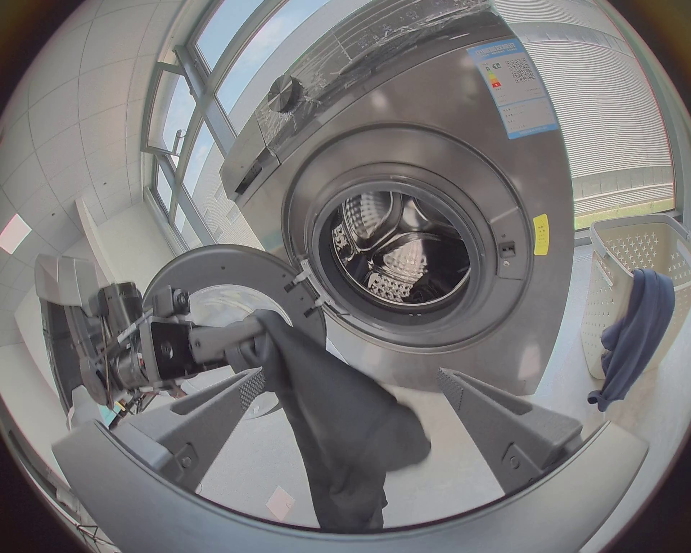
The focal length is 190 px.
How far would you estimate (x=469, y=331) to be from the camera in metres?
0.31

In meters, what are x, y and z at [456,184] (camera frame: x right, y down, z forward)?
(0.136, -0.113, 0.197)

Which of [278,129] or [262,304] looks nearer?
[278,129]

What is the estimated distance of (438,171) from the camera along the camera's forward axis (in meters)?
0.20

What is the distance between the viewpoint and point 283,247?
0.41 meters

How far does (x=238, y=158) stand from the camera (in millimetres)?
310

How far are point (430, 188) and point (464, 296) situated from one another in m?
0.18

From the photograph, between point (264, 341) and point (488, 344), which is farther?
point (488, 344)

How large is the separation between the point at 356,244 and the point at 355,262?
0.270 feet

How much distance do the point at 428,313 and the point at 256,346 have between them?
36.5cm

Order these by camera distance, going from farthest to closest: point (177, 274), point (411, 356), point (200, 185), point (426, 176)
point (200, 185)
point (411, 356)
point (177, 274)
point (426, 176)

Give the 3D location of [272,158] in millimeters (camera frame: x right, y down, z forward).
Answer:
(-126, -203, 278)

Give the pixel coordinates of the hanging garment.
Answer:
(338, 425)

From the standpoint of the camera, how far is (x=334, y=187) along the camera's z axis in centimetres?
28.0

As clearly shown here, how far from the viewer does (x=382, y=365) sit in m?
0.53

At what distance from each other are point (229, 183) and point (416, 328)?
20.78 inches

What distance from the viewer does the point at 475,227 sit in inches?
8.24

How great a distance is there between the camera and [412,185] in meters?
0.22
